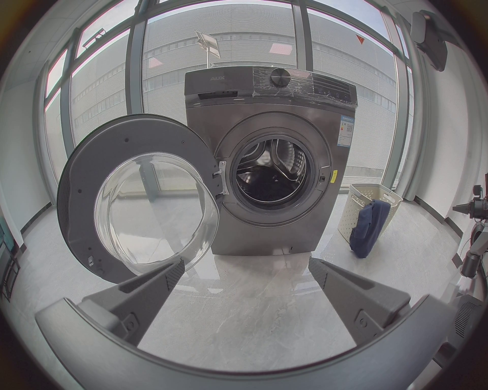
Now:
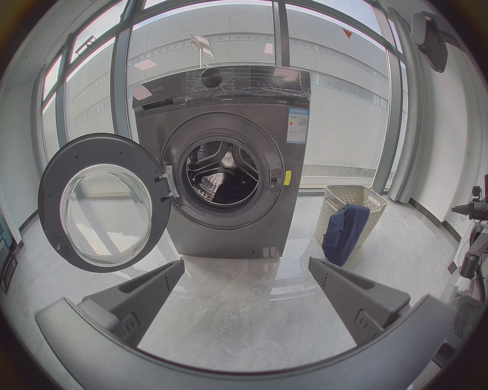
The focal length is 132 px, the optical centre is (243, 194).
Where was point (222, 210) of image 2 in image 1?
[266, 207]
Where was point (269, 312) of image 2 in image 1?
[312, 302]
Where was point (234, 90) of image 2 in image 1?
[301, 94]
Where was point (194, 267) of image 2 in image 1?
[231, 267]
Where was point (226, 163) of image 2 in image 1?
[260, 161]
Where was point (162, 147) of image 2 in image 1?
[218, 141]
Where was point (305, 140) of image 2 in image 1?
[349, 143]
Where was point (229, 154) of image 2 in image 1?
[266, 153]
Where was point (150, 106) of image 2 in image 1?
[208, 96]
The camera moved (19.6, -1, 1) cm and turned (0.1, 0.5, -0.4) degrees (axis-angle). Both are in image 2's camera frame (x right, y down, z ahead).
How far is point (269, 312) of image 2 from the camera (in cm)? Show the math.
Same point in image 1: (312, 302)
Lens distortion: too large to triangulate
Depth by eye: about 43.3 cm
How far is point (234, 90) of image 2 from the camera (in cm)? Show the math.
Same point in image 1: (301, 94)
Lens distortion: too large to triangulate
Depth by eye: about 31.0 cm
